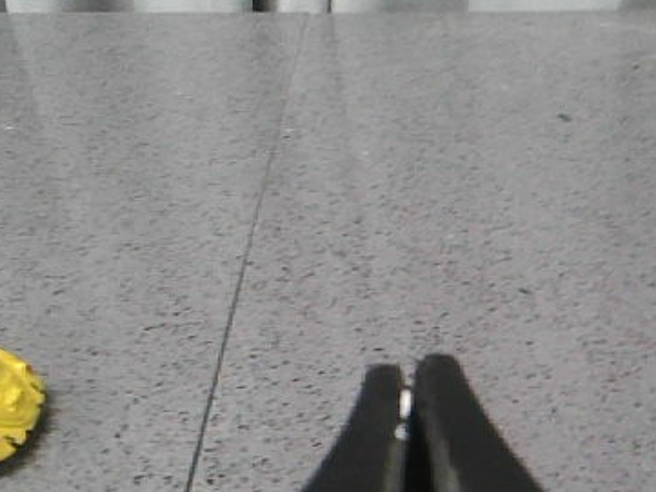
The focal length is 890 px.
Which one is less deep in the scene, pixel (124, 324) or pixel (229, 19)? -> pixel (124, 324)
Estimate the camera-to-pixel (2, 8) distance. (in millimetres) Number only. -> 740
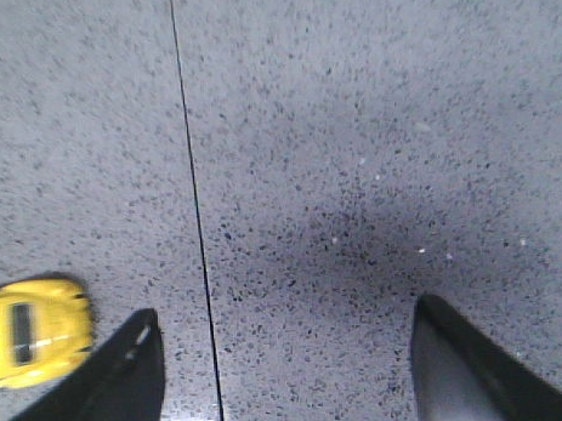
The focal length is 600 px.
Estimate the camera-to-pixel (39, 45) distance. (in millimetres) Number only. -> 311
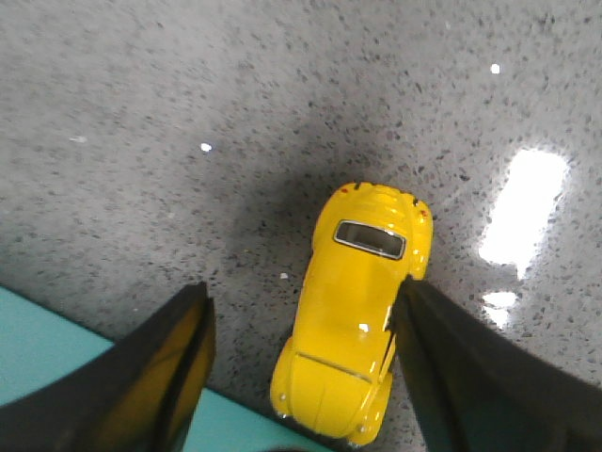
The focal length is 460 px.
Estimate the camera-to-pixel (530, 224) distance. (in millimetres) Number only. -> 187
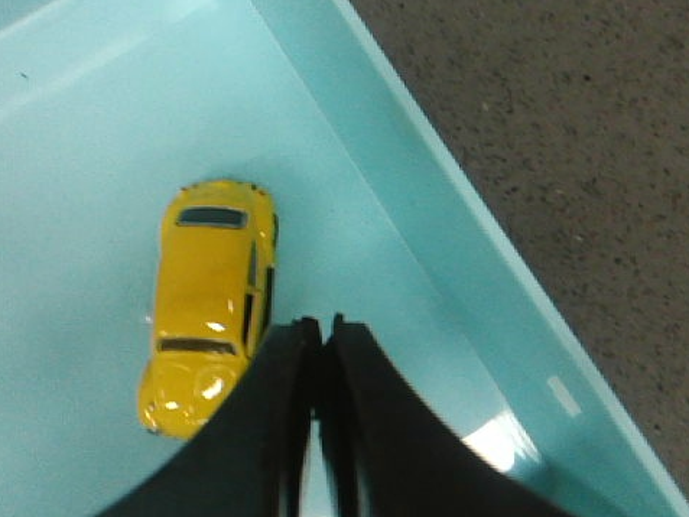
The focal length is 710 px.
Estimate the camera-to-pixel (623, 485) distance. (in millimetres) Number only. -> 225
